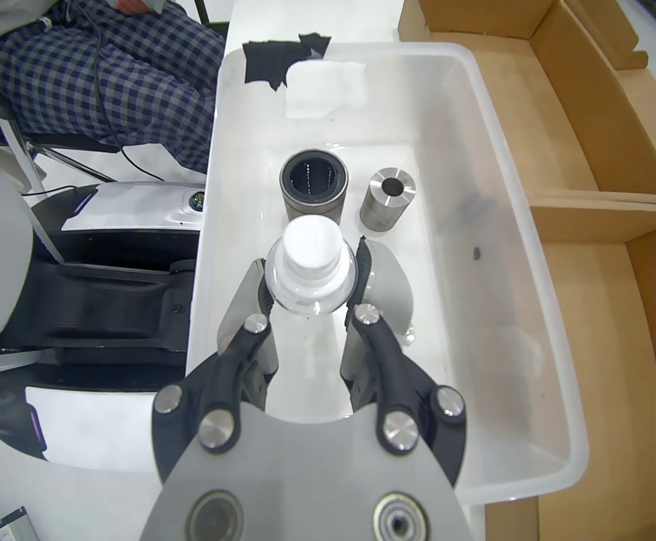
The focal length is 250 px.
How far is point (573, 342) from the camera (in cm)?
20.8
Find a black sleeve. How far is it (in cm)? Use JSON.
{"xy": [313, 185], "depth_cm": 21.2}
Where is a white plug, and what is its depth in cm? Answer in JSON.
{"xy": [312, 251], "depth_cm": 8.6}
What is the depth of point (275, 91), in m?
0.212
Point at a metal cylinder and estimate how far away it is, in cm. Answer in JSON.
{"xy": [387, 200], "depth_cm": 19.7}
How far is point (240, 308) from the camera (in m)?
0.098
